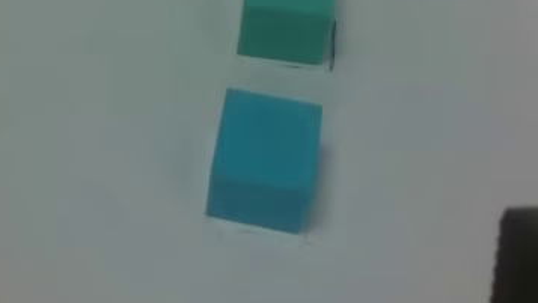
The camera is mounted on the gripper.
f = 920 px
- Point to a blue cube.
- (267, 157)
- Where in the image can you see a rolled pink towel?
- Not in this picture.
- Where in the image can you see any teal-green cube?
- (288, 2)
